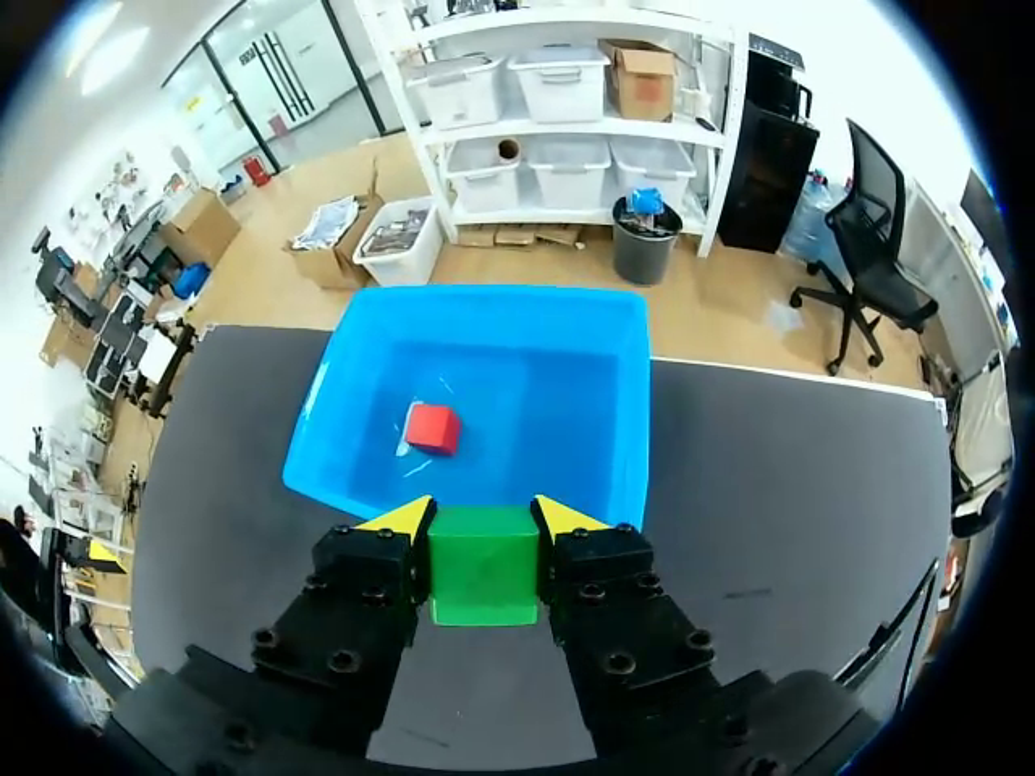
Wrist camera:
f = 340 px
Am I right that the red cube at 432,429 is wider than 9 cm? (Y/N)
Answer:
N.
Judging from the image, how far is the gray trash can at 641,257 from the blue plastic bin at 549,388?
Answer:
100.0 cm.
